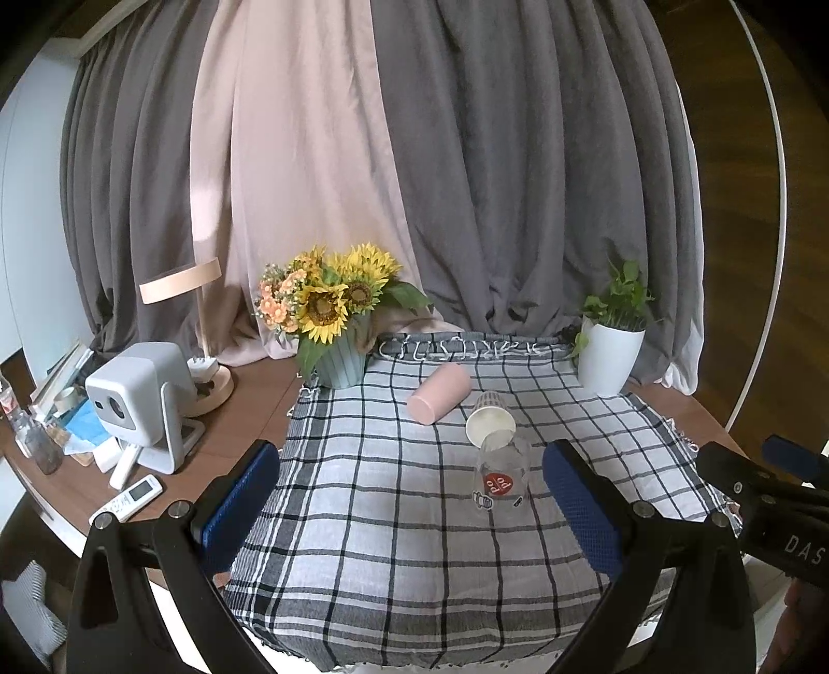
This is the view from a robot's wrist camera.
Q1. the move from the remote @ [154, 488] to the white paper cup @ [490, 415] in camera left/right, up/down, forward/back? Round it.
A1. right: 53 centimeters, up: 12 centimeters, forward: 10 centimeters

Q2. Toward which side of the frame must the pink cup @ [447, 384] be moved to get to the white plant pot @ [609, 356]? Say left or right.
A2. right

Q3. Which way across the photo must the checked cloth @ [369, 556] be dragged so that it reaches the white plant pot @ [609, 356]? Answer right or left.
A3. right

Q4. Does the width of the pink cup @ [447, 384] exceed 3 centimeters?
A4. yes

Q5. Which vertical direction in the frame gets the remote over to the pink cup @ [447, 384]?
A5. up

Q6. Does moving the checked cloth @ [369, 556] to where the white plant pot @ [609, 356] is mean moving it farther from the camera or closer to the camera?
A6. farther

